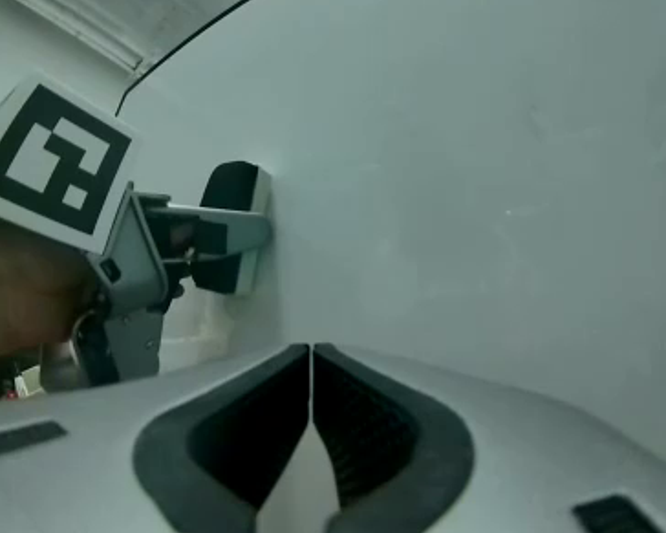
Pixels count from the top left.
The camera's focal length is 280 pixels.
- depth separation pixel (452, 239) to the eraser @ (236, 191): 46 millimeters.
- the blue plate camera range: Not in the image.
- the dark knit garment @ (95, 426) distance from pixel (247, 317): Not in frame.
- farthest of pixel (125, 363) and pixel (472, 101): Pixel (472, 101).
